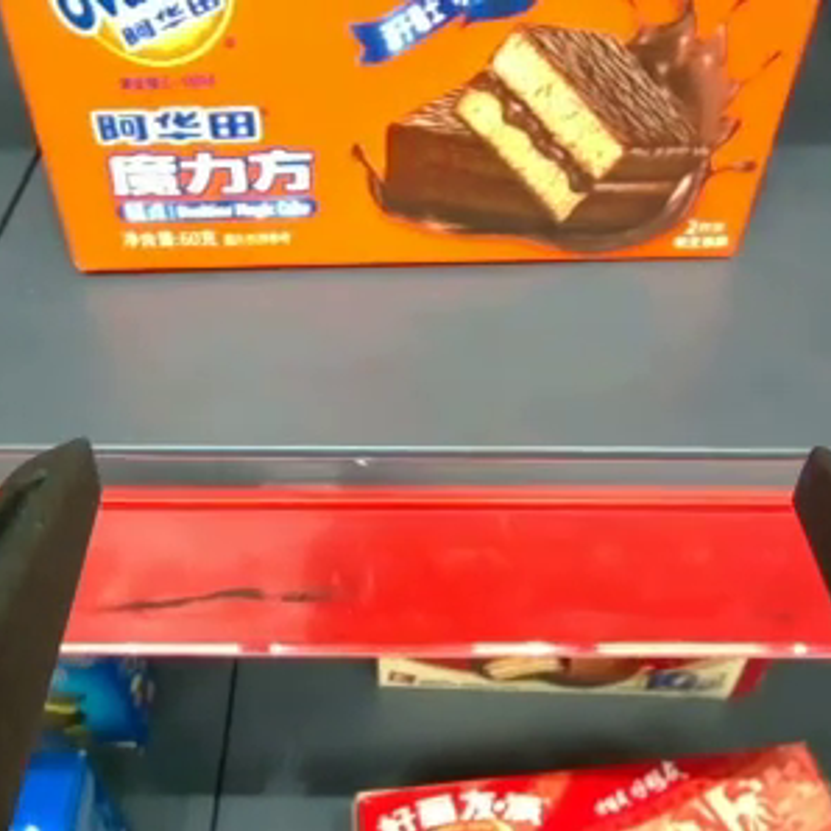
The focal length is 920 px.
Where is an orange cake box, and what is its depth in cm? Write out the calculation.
Position in the image: (271, 129)
Opposite edges: (40, 135), (773, 135)
Apparent size = 773 - 40 = 733 px
Real size ≈ 17.3 cm
Depth = focal length × real size / apparent size = 920 × 17.3 / 733 = 21.7 cm
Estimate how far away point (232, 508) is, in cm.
19.7
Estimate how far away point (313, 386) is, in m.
0.212
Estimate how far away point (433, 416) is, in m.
0.206
